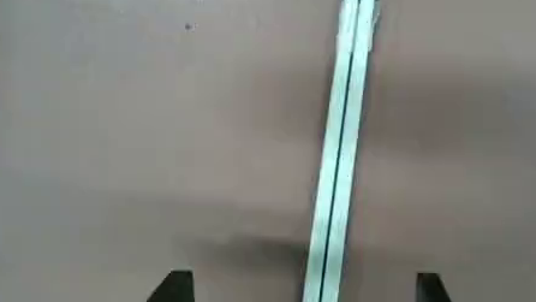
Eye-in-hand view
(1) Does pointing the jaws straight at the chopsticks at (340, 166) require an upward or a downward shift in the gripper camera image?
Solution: Up
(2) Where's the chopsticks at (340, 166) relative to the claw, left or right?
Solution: Right
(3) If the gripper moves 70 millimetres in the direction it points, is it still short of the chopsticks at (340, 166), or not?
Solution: No
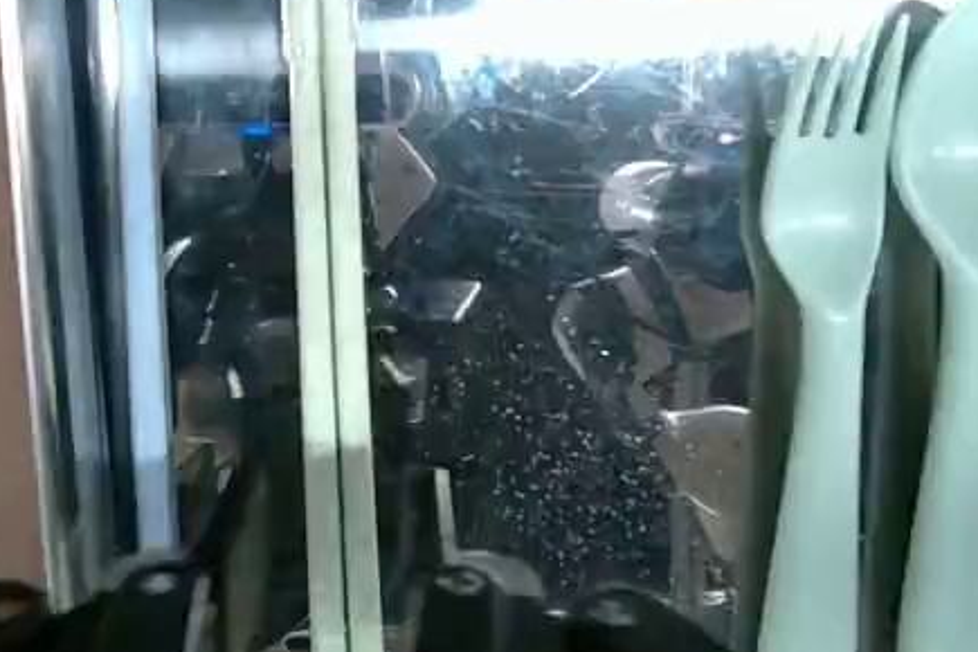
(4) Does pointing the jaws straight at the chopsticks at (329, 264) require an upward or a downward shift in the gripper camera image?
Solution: Up
